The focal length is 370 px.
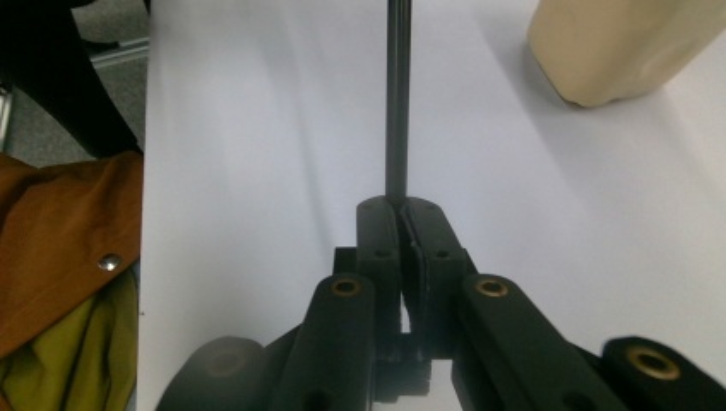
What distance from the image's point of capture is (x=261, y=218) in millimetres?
242

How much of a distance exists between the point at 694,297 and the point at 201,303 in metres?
0.284

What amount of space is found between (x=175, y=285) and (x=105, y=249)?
4.77 inches

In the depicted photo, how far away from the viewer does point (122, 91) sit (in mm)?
1162

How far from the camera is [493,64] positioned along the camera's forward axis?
0.280 m

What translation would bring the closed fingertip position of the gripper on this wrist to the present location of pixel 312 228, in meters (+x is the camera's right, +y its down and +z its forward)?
(-0.041, 0.009, 0.125)

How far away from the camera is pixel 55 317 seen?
258mm

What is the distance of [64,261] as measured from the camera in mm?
285

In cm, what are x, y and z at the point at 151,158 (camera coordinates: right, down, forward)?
(-15.1, -3.3, 26.6)

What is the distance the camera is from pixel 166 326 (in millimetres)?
219

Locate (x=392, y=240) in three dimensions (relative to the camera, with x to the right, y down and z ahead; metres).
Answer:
(0.007, 0.008, 0.083)

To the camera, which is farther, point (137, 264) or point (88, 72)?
point (88, 72)

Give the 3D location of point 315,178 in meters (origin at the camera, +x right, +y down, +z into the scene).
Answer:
(-0.031, -0.017, 0.251)

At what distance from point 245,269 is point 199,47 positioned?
197 mm

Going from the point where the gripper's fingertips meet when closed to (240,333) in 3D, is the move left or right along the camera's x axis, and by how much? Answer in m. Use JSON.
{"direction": "left", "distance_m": 0.080}

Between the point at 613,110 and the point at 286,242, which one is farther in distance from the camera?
the point at 613,110

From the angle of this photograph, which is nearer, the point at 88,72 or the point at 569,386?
the point at 569,386

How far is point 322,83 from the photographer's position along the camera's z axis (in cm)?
28.2

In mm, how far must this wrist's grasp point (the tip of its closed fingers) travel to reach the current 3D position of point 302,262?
129

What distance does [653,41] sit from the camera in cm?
19.7

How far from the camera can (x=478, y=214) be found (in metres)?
0.234

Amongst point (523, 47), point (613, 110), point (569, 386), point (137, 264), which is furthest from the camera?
point (137, 264)

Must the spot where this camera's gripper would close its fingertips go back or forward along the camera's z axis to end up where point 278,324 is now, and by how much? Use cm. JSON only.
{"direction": "forward", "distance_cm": 10.3}

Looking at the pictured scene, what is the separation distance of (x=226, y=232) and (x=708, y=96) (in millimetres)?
340

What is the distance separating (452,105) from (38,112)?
145.1 cm

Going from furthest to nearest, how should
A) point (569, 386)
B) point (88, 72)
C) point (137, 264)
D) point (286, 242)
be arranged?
point (88, 72) > point (137, 264) > point (286, 242) > point (569, 386)

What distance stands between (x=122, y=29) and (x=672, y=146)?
1.544 m
